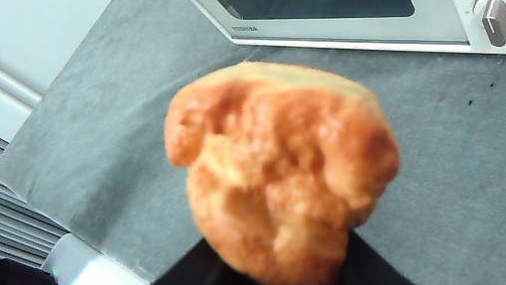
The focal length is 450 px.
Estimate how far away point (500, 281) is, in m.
0.30
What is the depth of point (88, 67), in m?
0.83
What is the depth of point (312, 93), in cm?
8.6
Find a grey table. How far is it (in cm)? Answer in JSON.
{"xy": [490, 176], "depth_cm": 33.8}
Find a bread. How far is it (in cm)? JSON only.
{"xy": [282, 172], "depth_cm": 8.1}
